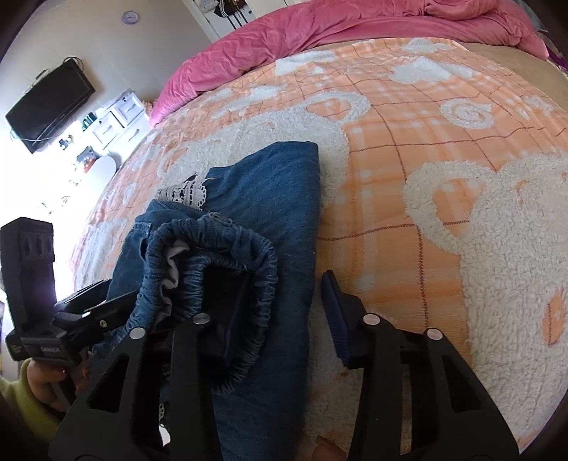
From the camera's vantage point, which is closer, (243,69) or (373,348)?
(373,348)

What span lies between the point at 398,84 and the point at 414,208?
0.206 metres

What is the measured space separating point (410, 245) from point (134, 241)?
0.647 feet

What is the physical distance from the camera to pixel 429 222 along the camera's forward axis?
0.336 feet

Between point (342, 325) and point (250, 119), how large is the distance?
12.05 inches

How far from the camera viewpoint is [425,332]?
6.2 cm

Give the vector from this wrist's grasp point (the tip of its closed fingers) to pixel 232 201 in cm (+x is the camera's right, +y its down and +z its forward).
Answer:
(-3.7, -5.3, 2.3)

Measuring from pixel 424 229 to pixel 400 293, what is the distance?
0.039 m

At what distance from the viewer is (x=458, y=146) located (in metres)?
0.120

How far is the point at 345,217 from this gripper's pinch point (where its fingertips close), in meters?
0.056

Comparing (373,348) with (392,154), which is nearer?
(373,348)

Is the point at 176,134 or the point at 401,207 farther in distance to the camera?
the point at 176,134

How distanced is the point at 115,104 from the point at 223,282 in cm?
179.6

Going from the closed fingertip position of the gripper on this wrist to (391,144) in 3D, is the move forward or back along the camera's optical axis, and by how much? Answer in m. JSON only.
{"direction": "forward", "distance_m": 0.023}

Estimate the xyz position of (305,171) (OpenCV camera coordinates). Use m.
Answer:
(0.014, -0.035, 0.136)

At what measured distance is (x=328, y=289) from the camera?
0.097 m

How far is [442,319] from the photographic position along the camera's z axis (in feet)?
0.236

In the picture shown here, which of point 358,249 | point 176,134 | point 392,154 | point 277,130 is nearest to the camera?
point 358,249

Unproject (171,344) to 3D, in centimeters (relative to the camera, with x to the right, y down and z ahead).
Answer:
(-4.1, 4.4, 6.4)

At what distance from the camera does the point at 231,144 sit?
274mm

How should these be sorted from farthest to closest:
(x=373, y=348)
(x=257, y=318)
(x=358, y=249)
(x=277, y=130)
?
(x=277, y=130) > (x=358, y=249) > (x=257, y=318) > (x=373, y=348)

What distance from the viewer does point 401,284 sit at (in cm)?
9.2

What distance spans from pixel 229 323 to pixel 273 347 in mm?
27

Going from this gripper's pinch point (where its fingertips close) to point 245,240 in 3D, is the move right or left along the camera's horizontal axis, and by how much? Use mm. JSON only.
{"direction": "left", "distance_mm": 20}

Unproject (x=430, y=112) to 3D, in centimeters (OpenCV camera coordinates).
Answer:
(14.2, -11.0, 15.6)

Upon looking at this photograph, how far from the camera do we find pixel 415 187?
0.395 feet

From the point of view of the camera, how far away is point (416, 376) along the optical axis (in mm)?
52
